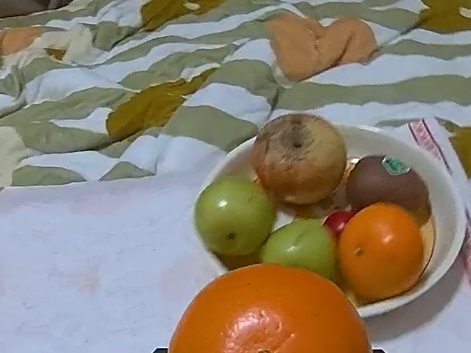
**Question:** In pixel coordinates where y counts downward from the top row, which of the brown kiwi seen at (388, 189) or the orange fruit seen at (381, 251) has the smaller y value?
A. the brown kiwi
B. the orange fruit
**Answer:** A.

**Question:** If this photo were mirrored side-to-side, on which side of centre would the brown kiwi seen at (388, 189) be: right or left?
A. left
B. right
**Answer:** A.

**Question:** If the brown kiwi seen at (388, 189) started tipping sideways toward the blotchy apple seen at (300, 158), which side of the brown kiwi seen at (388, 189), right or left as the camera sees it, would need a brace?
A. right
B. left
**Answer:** B.

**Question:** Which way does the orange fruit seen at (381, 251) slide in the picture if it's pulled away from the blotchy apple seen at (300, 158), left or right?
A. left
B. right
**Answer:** B.

